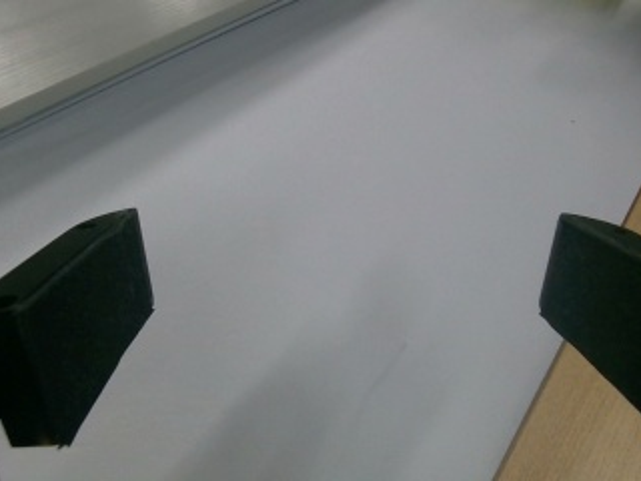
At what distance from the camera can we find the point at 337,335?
0.520 ft

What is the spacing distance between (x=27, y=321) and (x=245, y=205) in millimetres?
137

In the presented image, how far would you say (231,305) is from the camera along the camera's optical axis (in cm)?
16.3

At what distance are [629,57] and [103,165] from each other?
33.9 centimetres

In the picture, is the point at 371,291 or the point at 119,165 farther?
the point at 119,165

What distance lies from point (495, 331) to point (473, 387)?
2.5 cm

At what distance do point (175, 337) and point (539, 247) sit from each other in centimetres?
15.5

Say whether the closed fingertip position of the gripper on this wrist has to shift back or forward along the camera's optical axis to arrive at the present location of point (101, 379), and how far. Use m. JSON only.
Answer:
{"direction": "back", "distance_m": 0.035}

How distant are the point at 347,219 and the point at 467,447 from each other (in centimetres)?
10.0

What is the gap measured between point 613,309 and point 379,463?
8.6 centimetres

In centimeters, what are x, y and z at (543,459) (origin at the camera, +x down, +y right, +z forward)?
(7.0, 7.1, 13.8)

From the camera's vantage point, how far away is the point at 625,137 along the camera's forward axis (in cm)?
24.1

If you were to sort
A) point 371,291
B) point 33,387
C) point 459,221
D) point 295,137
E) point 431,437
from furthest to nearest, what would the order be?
1. point 295,137
2. point 459,221
3. point 371,291
4. point 431,437
5. point 33,387

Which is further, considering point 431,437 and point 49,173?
point 49,173

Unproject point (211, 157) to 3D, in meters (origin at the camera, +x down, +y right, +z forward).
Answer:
(-0.040, -0.053, 0.211)

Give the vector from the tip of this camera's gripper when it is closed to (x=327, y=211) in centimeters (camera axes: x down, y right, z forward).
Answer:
(-1.5, -0.6, 8.3)

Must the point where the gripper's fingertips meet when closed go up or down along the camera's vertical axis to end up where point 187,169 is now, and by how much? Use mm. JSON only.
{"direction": "up", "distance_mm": 36}

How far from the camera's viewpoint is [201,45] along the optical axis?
0.270 m

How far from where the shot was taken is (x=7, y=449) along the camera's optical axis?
12.2 cm

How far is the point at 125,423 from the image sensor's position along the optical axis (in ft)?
0.445

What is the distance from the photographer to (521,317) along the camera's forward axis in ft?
0.552

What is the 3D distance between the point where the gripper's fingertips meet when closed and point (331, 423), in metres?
0.064

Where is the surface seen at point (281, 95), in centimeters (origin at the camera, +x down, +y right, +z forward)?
(-8.2, -2.2, 24.5)

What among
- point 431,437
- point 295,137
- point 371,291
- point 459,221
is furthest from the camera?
point 295,137

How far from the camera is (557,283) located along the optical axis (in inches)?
3.62

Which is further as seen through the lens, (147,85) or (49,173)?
(147,85)

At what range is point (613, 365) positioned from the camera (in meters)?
0.078
